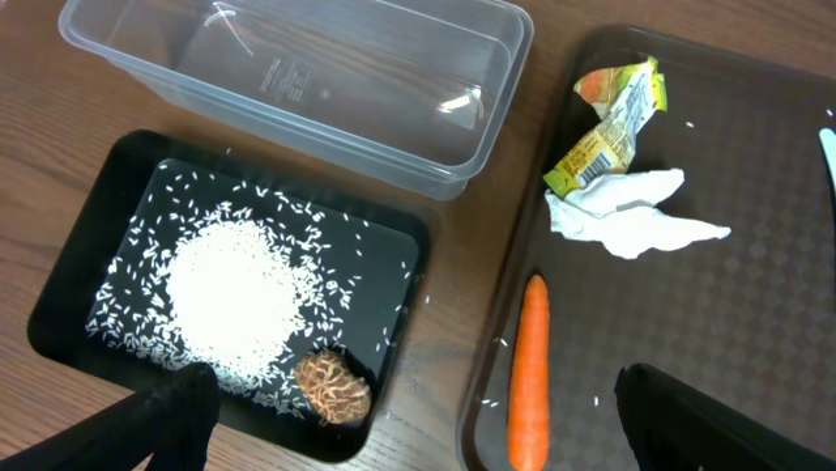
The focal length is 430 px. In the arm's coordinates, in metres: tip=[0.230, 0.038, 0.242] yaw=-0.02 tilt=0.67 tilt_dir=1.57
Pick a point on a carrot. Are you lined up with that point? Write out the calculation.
Carrot: pixel (529, 432)
Where the gripper would land, going straight down: (423, 344)
Error right in the picture ≈ 0.075 m
Error up in the picture ≈ -0.060 m
Picture right, in the arm's axes = (cos(yaw), sin(yaw)) = (cos(-0.02), sin(-0.02)) = (1.000, -0.020)
Picture up, in the arm's axes = (-sin(yaw), cos(yaw)) = (0.020, 1.000)
Move = error right * picture right + error up * picture up = 0.075 * (1.000, -0.020) + (-0.060) * (0.020, 1.000) = (0.074, -0.061) m
New position = tip + move = (0.230, 0.038) + (0.074, -0.061) = (0.304, -0.023) m
Distance to move = sqrt(0.074^2 + (-0.061)^2) = 0.096 m
Lined up (within 0.02 m)? 0.096 >= 0.02, so no
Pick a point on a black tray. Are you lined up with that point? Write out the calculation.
Black tray: pixel (329, 444)
Where the gripper would land, going straight down: (423, 344)
Error right in the picture ≈ -0.071 m
Error up in the picture ≈ -0.075 m
Picture right, in the arm's axes = (cos(yaw), sin(yaw)) = (cos(-0.02), sin(-0.02)) = (1.000, -0.020)
Picture up, in the arm's axes = (-sin(yaw), cos(yaw)) = (0.020, 1.000)
Move = error right * picture right + error up * picture up = -0.071 * (1.000, -0.020) + (-0.075) * (0.020, 1.000) = (-0.072, -0.074) m
New position = tip + move = (0.230, 0.038) + (-0.072, -0.074) = (0.158, -0.036) m
Distance to move = sqrt((-0.072)^2 + (-0.074)^2) = 0.103 m
Lined up (within 0.02 m)? 0.103 >= 0.02, so no
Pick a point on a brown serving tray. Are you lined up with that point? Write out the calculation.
Brown serving tray: pixel (715, 309)
Where the gripper would land, going straight down: (423, 344)
Error right in the picture ≈ 0.232 m
Error up in the picture ≈ 0.029 m
Picture right, in the arm's axes = (cos(yaw), sin(yaw)) = (cos(-0.02), sin(-0.02)) = (1.000, -0.020)
Picture up, in the arm's axes = (-sin(yaw), cos(yaw)) = (0.020, 1.000)
Move = error right * picture right + error up * picture up = 0.232 * (1.000, -0.020) + 0.029 * (0.020, 1.000) = (0.233, 0.024) m
New position = tip + move = (0.230, 0.038) + (0.233, 0.024) = (0.463, 0.062) m
Distance to move = sqrt(0.233^2 + 0.024^2) = 0.234 m
Lined up (within 0.02 m)? 0.234 >= 0.02, so no
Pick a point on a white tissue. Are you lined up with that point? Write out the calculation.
White tissue: pixel (608, 213)
Where the gripper would land, going straight down: (423, 344)
Error right in the picture ≈ 0.141 m
Error up in the picture ≈ 0.100 m
Picture right, in the arm's axes = (cos(yaw), sin(yaw)) = (cos(-0.02), sin(-0.02)) = (1.000, -0.020)
Picture up, in the arm's axes = (-sin(yaw), cos(yaw)) = (0.020, 1.000)
Move = error right * picture right + error up * picture up = 0.141 * (1.000, -0.020) + 0.100 * (0.020, 1.000) = (0.143, 0.097) m
New position = tip + move = (0.230, 0.038) + (0.143, 0.097) = (0.373, 0.135) m
Distance to move = sqrt(0.143^2 + 0.097^2) = 0.173 m
Lined up (within 0.02 m)? 0.173 >= 0.02, so no
